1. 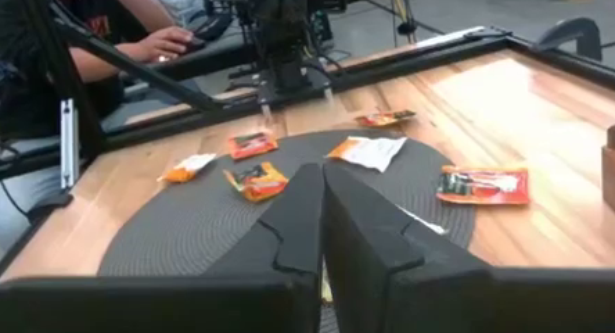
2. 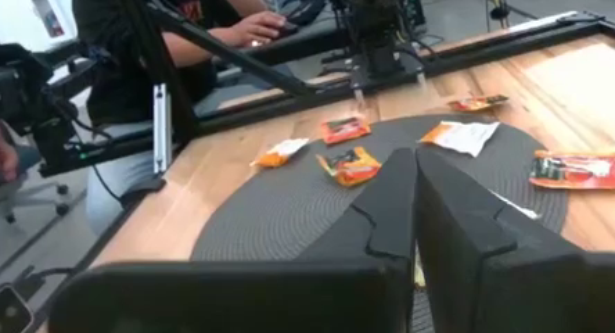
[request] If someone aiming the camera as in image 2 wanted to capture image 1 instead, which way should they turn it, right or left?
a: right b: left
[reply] a
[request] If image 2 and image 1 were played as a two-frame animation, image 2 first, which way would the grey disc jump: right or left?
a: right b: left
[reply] b
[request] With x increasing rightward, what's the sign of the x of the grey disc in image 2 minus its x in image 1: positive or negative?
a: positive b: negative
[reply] a
